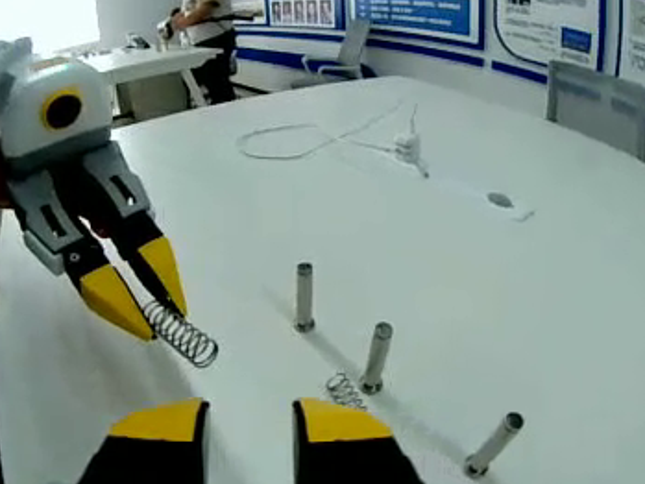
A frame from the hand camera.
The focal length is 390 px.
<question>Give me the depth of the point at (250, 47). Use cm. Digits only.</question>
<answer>395.2</answer>
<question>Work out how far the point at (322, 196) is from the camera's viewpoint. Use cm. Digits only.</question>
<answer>49.0</answer>
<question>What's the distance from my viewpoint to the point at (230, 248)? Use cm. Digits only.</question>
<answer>39.0</answer>
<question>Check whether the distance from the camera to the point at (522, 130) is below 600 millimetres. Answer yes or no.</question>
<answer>No</answer>
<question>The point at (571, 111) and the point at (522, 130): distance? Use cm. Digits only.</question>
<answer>51.8</answer>
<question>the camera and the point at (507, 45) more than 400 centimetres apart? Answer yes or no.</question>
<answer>No</answer>
